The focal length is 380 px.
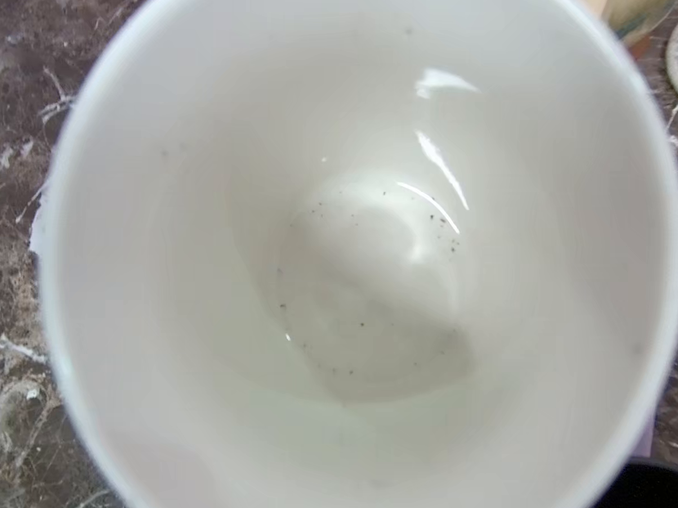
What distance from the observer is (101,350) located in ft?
0.19

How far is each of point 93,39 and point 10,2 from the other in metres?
0.11

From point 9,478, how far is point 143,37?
308 mm

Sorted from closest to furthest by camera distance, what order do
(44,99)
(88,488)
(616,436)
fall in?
(616,436)
(88,488)
(44,99)

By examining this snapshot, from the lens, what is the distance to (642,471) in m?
0.11

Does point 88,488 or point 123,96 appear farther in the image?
point 88,488

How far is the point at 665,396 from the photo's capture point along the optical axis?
0.655ft

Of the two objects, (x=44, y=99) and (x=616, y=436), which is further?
(x=44, y=99)

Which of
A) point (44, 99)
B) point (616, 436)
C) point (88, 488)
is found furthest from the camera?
point (44, 99)

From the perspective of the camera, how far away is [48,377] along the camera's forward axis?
0.27m

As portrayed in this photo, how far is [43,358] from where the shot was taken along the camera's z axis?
0.904 feet

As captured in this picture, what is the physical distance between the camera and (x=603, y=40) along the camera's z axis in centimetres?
5.1

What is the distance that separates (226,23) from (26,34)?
44.4 cm

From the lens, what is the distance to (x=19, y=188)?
32.4 cm

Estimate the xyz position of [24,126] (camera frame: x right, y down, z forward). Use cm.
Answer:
(-26.0, -9.9, 34.4)

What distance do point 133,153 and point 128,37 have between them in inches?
0.61

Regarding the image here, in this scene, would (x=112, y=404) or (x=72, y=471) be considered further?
(x=72, y=471)

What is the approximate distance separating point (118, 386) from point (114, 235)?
22mm

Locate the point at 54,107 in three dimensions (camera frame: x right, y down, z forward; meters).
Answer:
(-0.238, -0.115, 0.345)

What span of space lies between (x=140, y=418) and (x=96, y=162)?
0.116 ft

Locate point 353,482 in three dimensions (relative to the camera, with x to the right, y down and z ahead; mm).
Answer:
(3, 38, 66)

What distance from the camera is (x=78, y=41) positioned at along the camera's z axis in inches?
14.38

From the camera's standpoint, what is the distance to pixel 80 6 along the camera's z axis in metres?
0.38
